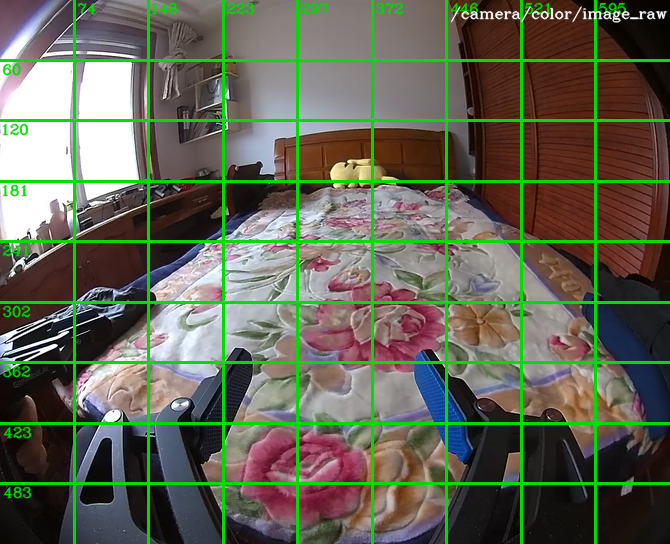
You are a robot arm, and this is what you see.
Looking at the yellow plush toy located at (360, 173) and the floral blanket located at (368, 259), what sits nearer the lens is the floral blanket.
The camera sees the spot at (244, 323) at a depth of 50.4cm.
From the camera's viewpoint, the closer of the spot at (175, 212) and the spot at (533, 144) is the spot at (533, 144).
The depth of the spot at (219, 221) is 165.8cm.
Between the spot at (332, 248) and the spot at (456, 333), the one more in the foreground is the spot at (456, 333).
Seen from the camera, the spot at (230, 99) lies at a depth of 164.2cm.
